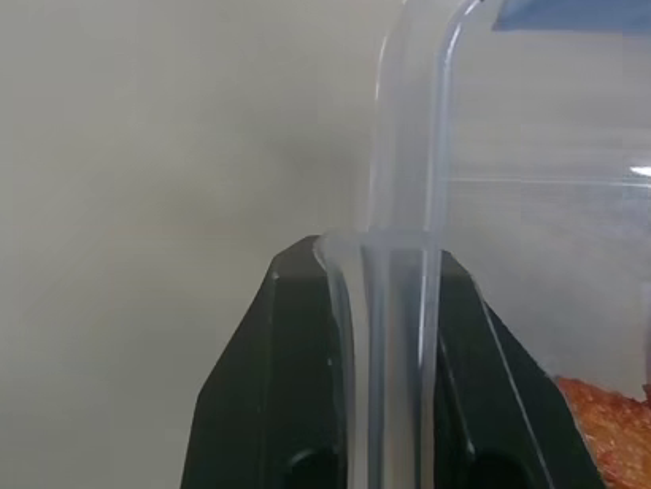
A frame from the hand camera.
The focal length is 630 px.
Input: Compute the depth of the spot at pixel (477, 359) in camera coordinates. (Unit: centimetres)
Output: Approximately 7.1 cm
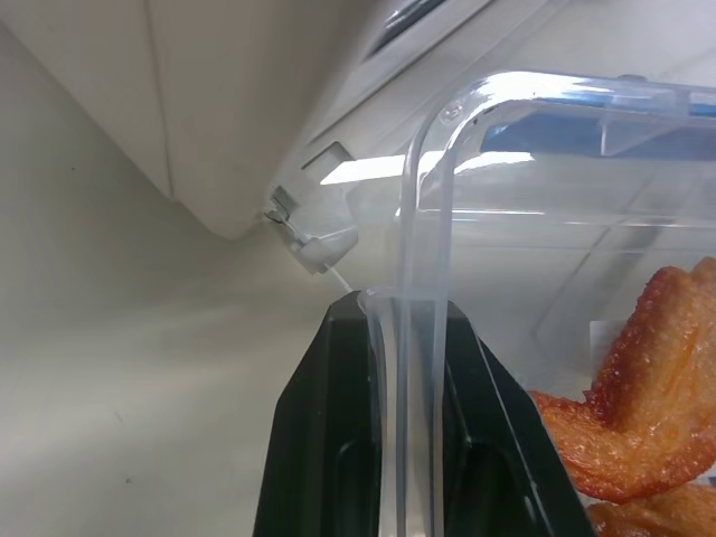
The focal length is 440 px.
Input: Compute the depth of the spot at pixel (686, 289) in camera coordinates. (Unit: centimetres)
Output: Approximately 11.6 cm
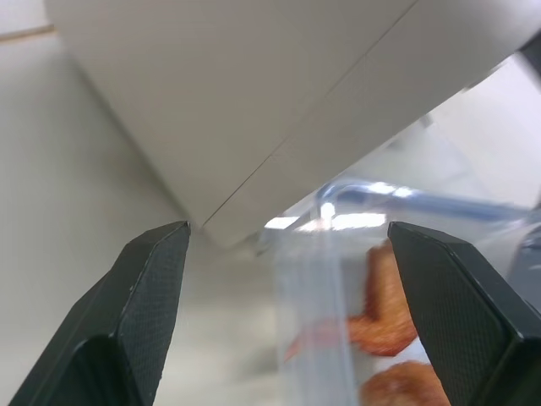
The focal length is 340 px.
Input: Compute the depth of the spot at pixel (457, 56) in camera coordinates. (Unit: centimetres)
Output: Approximately 7.8 cm
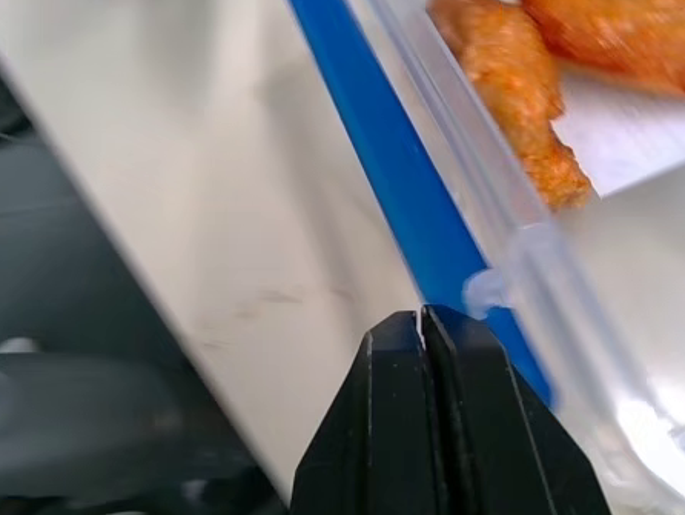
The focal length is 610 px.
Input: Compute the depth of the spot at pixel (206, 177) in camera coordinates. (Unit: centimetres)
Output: Approximately 22.4 cm
